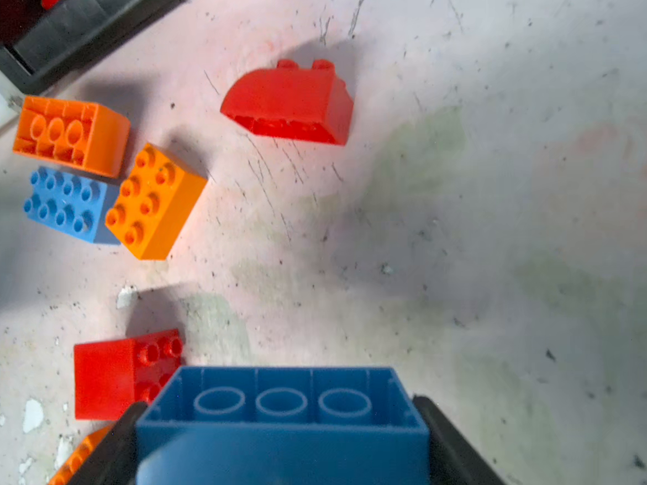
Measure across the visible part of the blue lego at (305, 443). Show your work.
Physical span ≈ 5.6 cm
Edge pixels: (137, 442), (428, 445)
Span in pixels = √((428 − 137)² + (445 − 442)²) = 291 px
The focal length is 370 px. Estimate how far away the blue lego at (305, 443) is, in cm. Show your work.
Depth = focal length × physical span / span in pixels = 370 × 5.6 / 291 = 7.1 cm
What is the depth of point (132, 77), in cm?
23.7
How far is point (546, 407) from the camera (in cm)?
12.5
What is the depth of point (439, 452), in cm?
7.4
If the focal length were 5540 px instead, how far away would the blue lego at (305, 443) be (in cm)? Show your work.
Depth = focal length × physical span / span in pixels = 5540 × 5.6 / 291 = 106.6 cm
